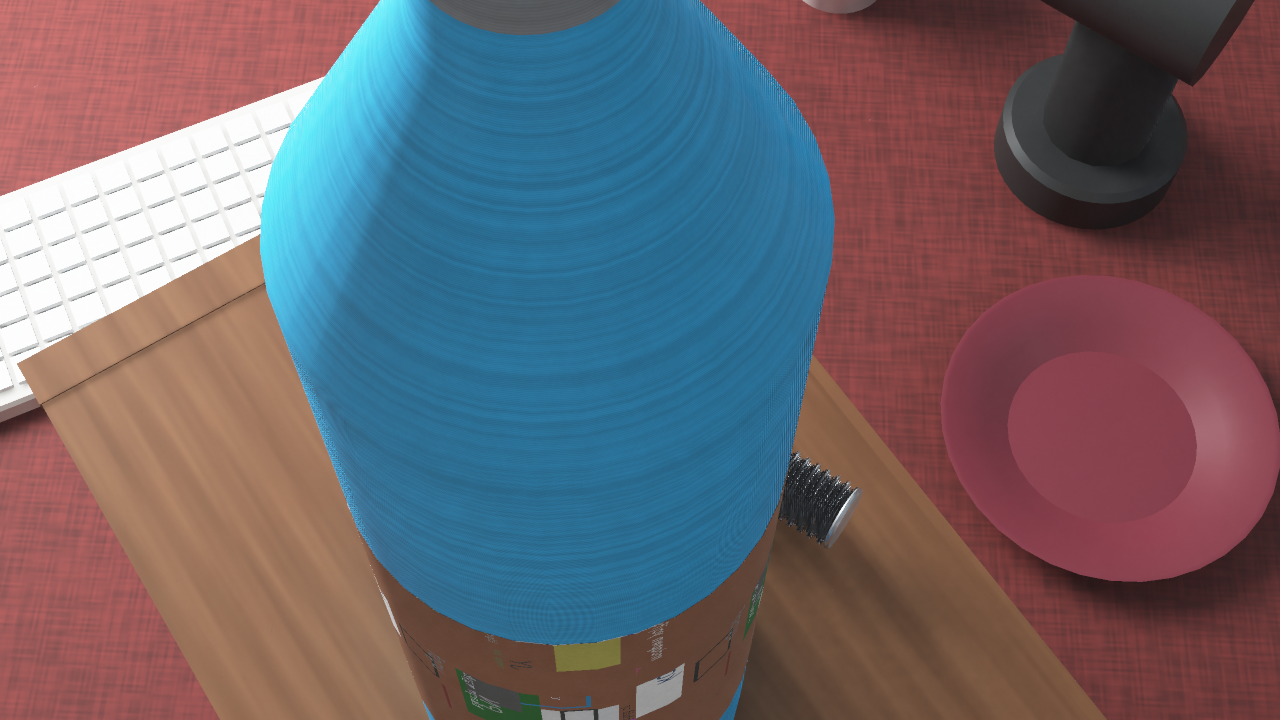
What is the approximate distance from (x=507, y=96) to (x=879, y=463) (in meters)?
0.31

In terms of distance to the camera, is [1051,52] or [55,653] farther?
[1051,52]

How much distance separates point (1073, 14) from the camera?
0.85 metres

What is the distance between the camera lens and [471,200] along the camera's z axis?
8.54 inches

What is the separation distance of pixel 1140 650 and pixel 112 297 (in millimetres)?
567

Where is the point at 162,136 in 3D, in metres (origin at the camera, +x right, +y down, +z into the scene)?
(-0.276, -0.129, 0.985)

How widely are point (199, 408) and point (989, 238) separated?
566mm

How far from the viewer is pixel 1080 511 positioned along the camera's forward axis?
87.8cm

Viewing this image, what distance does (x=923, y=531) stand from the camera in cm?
48.7

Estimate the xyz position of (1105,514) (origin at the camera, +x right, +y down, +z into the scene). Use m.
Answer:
(0.240, 0.080, 0.878)

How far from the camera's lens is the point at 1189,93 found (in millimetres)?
1005

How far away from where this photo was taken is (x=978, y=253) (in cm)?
95.3

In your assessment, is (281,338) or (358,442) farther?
(281,338)

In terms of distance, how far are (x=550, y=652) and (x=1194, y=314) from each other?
0.68 metres

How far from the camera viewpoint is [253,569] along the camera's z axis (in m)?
0.48

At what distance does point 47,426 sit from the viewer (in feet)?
2.96

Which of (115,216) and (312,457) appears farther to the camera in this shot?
(115,216)
